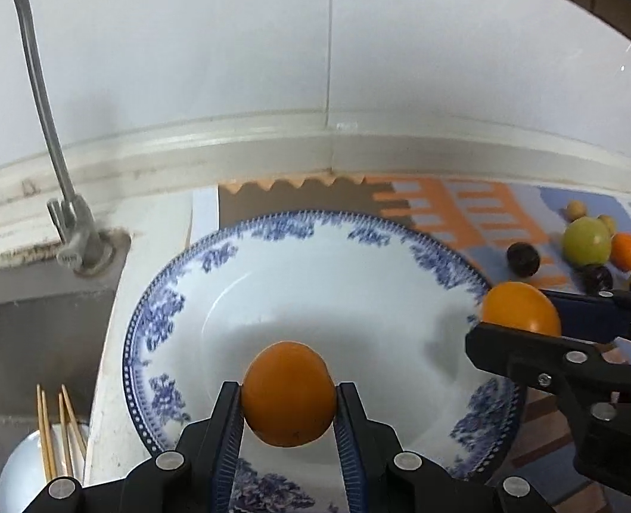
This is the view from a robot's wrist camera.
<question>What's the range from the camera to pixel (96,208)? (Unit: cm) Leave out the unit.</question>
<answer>30.0</answer>
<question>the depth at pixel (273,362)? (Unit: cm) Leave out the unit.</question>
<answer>10.2</answer>
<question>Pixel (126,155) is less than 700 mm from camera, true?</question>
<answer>yes</answer>
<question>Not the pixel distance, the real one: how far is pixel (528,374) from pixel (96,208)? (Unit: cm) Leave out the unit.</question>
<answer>35.1</answer>
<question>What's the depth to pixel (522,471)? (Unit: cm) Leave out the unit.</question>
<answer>13.3</answer>
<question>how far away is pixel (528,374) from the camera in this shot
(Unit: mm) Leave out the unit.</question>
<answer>100</answer>
